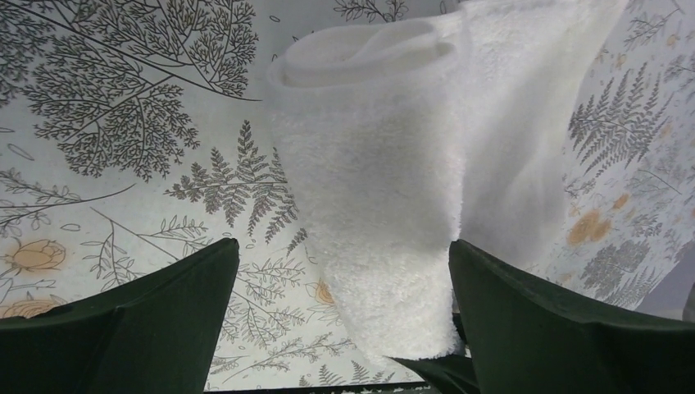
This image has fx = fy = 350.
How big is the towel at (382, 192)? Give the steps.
True size ≈ 17.7 cm
Opposite edges: (361, 25), (403, 357)
Apparent size = √((403 − 361)² + (357 − 25)²) = 335 px
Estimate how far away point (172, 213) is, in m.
0.181
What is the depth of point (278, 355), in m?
0.272
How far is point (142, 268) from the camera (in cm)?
18.9
